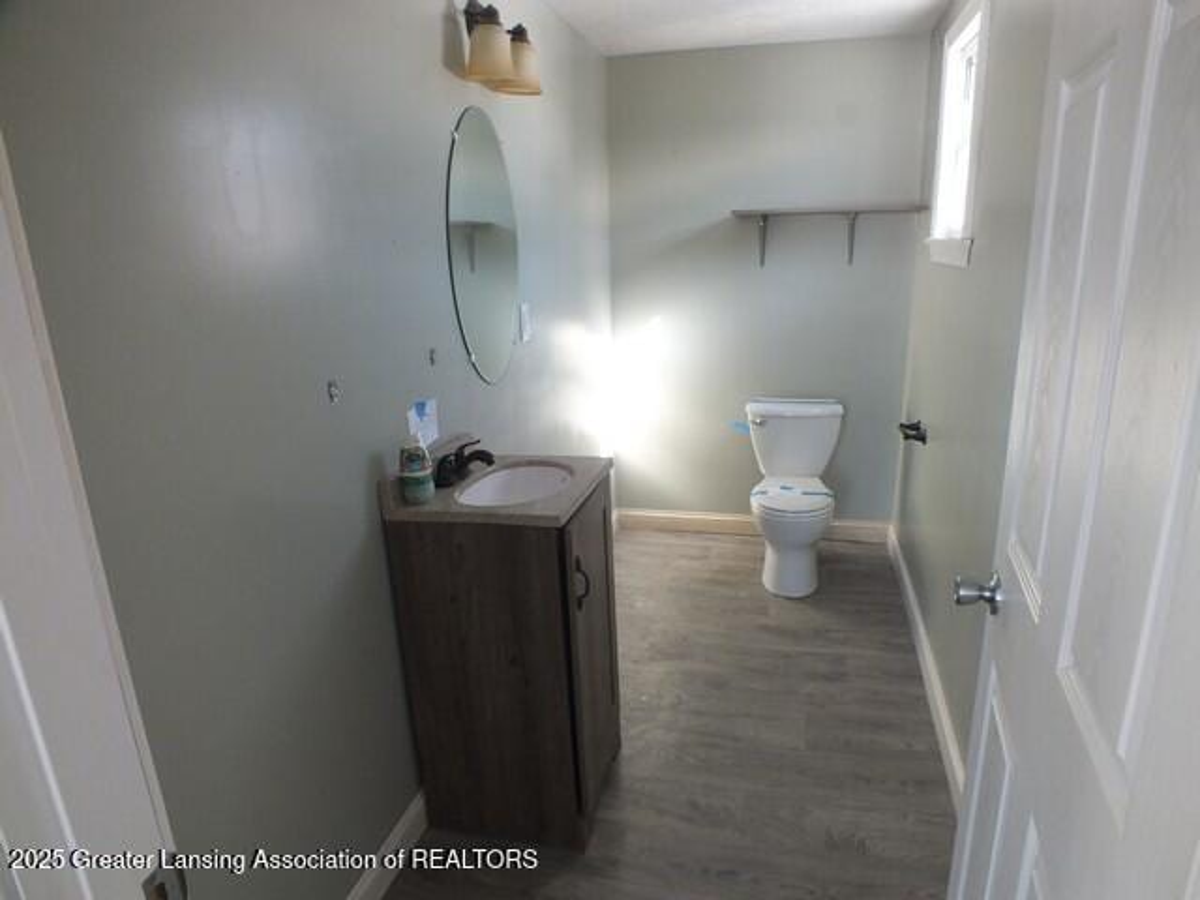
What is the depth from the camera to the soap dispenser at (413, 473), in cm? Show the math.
Edge pixels: (412, 441), (419, 505)
Physical size across the view ~ 15.4 cm
Size in pixels = sqrt((419 - 412)**2 + (505 - 441)**2) = 64 px
Focal length ~ 740 px
Depth = focal length * physical size / size in pixels = 740 * 15.4 / 64 = 178.1 cm
